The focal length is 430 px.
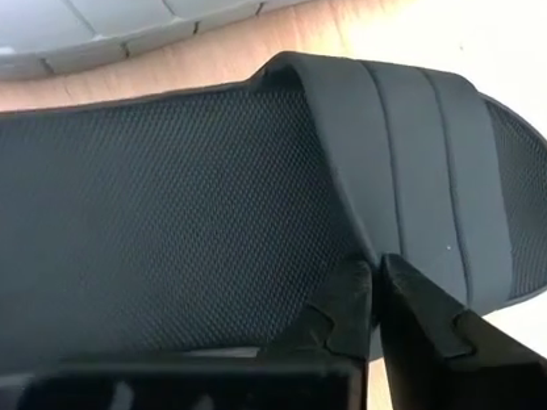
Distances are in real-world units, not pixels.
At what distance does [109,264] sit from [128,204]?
2.0cm

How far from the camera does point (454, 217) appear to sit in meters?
0.132

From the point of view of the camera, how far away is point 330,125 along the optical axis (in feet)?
0.406

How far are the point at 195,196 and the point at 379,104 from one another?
0.217 feet

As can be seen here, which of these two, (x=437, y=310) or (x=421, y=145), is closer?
(x=437, y=310)

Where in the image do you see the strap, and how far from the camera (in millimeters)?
[416,154], 132 millimeters

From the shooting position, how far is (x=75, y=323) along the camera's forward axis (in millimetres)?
141

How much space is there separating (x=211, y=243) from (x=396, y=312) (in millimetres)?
78

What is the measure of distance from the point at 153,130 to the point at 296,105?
0.156ft

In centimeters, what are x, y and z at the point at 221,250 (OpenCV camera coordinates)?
(-1.6, 1.5, 14.1)

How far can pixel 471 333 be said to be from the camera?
61 mm

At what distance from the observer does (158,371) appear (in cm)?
3.6

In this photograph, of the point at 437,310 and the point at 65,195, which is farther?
the point at 65,195

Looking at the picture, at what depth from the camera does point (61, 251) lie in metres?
0.142

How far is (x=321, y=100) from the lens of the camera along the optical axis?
125 millimetres

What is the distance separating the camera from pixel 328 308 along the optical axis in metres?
0.073

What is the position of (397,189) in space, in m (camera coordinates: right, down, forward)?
(0.038, -0.005, 0.127)

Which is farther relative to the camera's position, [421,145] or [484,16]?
[484,16]
